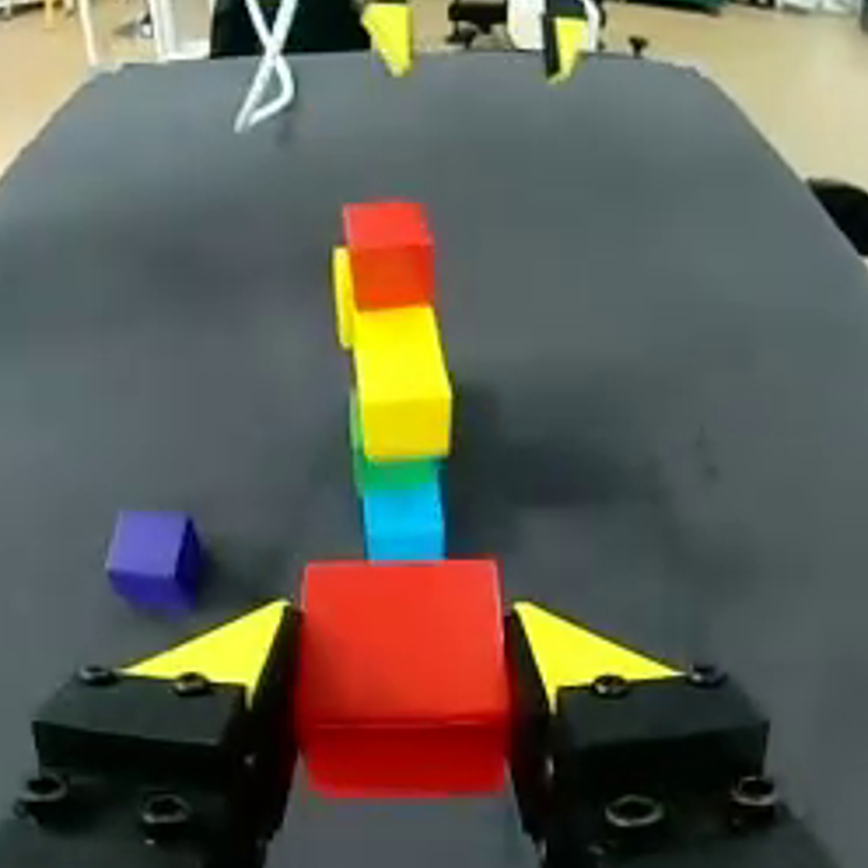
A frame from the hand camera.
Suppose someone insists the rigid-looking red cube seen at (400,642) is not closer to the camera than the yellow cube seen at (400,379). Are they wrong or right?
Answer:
wrong
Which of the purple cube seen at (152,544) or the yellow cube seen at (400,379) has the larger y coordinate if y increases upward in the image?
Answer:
the yellow cube
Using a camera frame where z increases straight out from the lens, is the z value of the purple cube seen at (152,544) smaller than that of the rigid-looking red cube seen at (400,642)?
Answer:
no
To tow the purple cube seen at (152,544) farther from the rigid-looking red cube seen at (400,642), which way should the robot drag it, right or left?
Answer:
left
